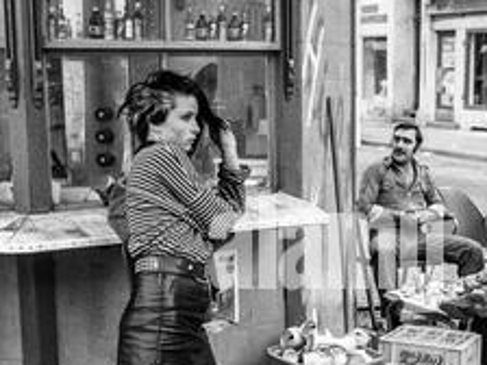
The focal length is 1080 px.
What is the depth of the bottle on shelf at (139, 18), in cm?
448.4
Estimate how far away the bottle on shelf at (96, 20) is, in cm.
439.1
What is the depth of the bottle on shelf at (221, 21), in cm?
472.3
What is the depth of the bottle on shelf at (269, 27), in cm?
480.5
